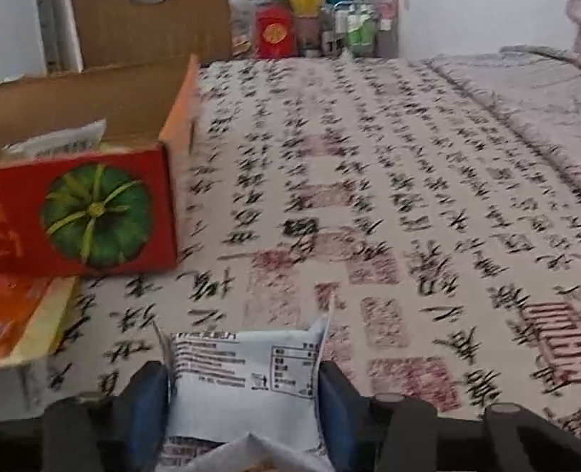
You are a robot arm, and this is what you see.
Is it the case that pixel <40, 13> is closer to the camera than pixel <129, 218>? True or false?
false

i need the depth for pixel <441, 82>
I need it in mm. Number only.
630

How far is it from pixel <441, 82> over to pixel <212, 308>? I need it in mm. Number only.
493

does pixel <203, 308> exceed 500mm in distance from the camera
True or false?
false

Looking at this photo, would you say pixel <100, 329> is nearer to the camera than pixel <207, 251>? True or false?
true

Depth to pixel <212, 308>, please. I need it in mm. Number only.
256

